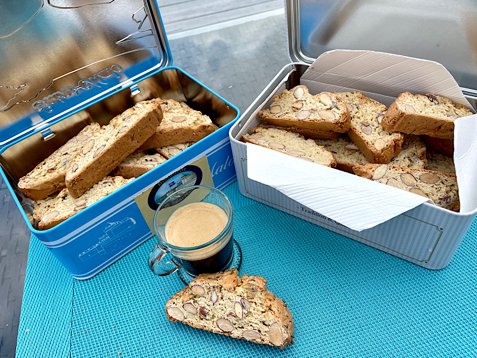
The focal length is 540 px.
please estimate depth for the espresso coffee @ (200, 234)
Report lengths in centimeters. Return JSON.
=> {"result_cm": 41.4}
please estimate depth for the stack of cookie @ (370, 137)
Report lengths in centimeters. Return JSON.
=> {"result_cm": 46.4}
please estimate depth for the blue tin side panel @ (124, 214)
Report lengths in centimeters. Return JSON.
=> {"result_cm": 44.5}
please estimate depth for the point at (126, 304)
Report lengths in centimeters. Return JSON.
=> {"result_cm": 44.0}
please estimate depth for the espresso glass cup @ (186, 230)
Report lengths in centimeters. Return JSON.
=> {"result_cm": 41.9}
